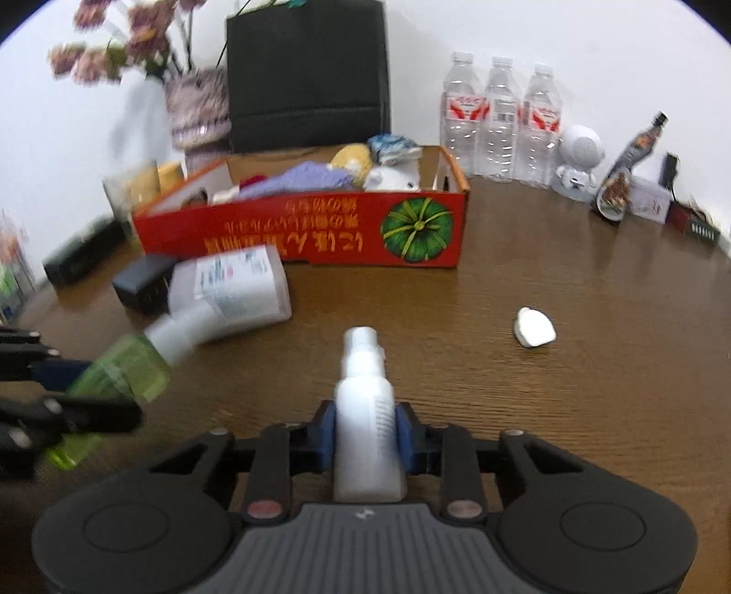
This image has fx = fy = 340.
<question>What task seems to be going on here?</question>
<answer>Gripping a white bottle</answer>
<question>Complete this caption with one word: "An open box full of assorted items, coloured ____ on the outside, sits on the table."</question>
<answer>Red</answer>
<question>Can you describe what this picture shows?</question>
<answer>A black gripper holds a white bottle at a brown tabletop, with a red open box of assorted items, clear bottles and a vase of flowers further back.</answer>
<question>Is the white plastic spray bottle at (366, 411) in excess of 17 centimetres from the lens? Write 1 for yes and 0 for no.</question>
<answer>0</answer>
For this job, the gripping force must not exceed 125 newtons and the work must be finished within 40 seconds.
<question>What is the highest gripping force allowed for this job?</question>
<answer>The highest gripping force allowed is 125 newtons.</answer>
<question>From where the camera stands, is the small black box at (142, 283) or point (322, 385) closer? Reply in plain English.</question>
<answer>The nearer one is point (322, 385).</answer>
